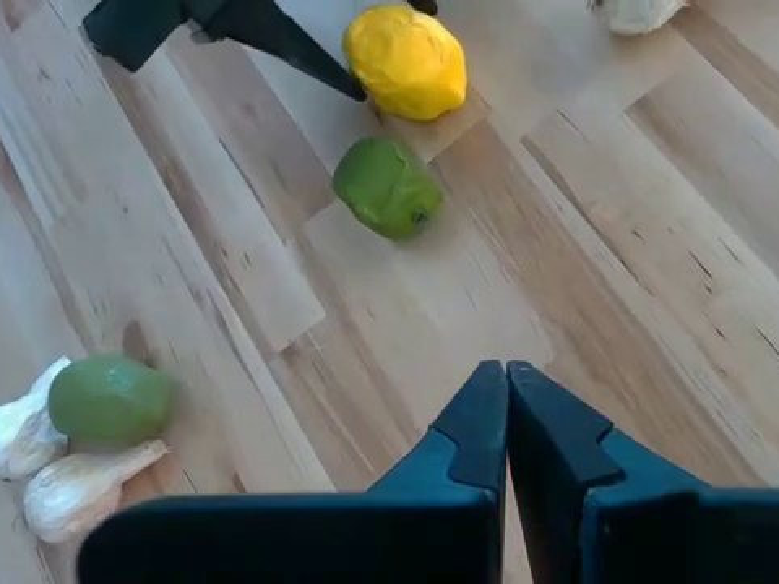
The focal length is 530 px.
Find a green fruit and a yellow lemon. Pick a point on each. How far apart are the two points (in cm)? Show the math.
Green fruit: at (112, 396), depth: about 26.0 cm
Yellow lemon: at (404, 51), depth: about 23.7 cm
Gap in the image plane: about 21.9 cm
Depth gap = 26.0 - 23.7 = 2.3 cm
Straight-line distance = sqrt(gap in the image plane^2 + depth gap^2) = sqrt(21.9^2 + 2.3^2) = 22.0 cm
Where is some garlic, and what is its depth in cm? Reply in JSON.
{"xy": [72, 495], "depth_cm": 26.1}
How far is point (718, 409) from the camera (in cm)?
22.1
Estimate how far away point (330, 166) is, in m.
0.287
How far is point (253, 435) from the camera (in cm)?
27.5
